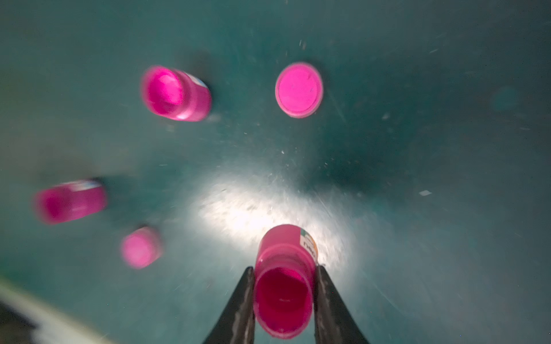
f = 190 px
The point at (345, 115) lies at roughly 14 cm from the camera.
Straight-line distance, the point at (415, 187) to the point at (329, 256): 8 cm.
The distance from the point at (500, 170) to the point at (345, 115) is 11 cm.
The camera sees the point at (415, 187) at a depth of 14 cm.
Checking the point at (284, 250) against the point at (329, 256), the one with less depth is the point at (284, 250).
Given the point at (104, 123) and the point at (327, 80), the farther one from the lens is the point at (104, 123).
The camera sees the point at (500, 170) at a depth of 13 cm.
